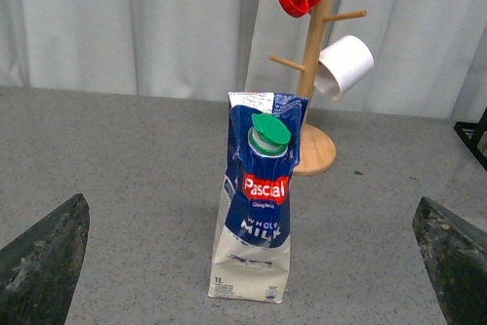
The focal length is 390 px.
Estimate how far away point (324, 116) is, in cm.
70.1
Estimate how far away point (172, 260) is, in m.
0.422
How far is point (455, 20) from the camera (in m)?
0.616
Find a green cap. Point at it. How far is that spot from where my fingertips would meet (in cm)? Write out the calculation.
Where the fingertips would meet: pixel (246, 220), depth: about 10.2 cm
Green cap: pixel (269, 136), depth: about 28.8 cm
Ahead = object depth - fingertip depth = 28.8 - 10.2 = 18.6 cm
Right of the fingertips: about 3.3 cm
Down from the fingertips: about -2.3 cm
Straight-line distance = sqrt(ahead^2 + right^2 + down^2) = sqrt(18.6^2 + 3.3^2 + (-2.3)^2) = 19.0 cm
